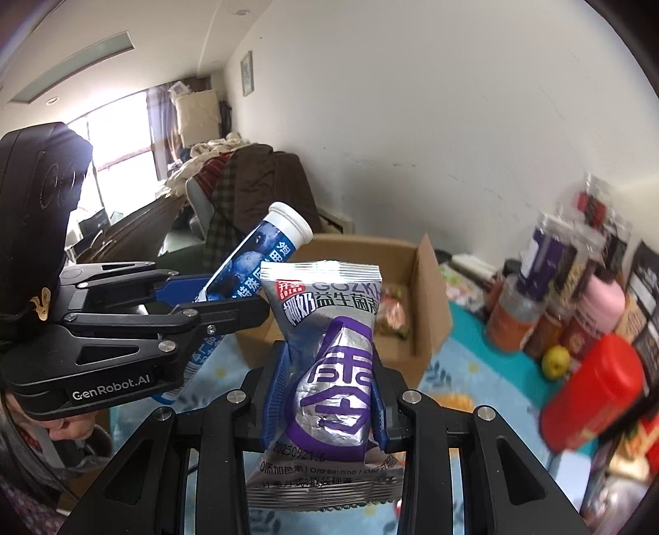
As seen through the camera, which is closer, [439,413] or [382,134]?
[439,413]

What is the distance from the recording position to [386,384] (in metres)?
0.087

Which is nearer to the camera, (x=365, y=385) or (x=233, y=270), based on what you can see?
(x=365, y=385)

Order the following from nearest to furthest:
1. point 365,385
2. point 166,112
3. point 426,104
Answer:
point 365,385 → point 426,104 → point 166,112

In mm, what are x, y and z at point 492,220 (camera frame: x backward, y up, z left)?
(-472, 137, -378)

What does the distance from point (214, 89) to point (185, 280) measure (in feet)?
10.276

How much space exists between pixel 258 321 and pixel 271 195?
0.800 m

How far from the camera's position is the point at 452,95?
42.0 cm

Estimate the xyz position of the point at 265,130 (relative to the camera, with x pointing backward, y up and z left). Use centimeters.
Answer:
(-149.8, 103.9, 41.1)

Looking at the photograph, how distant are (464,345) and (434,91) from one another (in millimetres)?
582

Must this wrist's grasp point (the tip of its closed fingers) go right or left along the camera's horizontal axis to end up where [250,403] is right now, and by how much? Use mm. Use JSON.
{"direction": "left", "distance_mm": 26}

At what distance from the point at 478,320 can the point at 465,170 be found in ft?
1.140

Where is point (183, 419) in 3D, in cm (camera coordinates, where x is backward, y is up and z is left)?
(-6.7, -4.7, 4.8)

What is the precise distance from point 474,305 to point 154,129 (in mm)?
3676

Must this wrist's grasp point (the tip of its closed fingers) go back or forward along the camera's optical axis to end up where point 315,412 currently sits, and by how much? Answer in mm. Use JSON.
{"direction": "back", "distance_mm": 48}

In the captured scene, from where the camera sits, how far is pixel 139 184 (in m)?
2.749

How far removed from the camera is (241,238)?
826 mm

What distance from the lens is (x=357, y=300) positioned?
111mm

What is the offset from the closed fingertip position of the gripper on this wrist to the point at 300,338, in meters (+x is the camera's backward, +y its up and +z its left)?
(0.018, 0.011, 0.012)

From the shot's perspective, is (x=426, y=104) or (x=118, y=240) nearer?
(x=426, y=104)

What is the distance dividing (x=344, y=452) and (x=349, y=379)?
2.7cm

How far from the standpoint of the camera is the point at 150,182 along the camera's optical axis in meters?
2.785

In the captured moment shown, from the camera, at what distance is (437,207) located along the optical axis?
0.607m

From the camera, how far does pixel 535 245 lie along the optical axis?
0.244 meters

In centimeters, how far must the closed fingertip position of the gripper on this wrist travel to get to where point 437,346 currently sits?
16.3

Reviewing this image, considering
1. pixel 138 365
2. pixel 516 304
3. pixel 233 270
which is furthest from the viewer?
pixel 516 304

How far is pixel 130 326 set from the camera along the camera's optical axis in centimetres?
7.9
